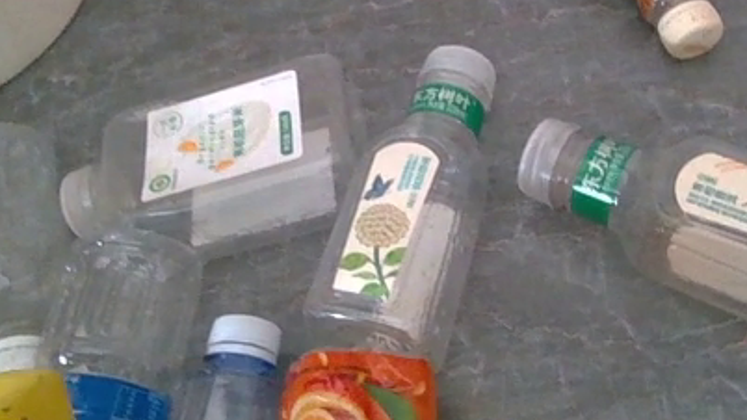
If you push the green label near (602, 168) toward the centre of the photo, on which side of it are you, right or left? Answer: right
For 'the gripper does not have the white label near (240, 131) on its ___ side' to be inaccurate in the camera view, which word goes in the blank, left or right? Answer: left
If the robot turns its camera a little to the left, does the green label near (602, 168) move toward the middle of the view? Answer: no
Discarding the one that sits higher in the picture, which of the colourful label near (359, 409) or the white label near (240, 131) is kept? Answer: the colourful label
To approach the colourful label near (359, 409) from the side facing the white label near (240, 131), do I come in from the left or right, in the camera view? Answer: left
